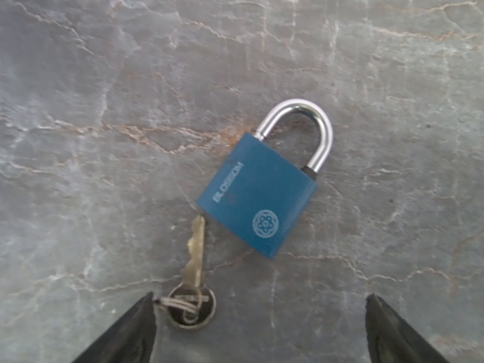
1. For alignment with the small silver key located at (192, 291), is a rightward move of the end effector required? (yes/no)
no
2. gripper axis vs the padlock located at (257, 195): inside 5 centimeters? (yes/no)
yes
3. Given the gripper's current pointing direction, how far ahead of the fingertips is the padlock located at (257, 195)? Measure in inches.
Approximately 0.8 inches.
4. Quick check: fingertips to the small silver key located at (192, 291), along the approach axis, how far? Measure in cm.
1.0 centimeters more.
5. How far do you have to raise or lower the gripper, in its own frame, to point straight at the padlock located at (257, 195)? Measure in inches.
Move 1.4 inches up.
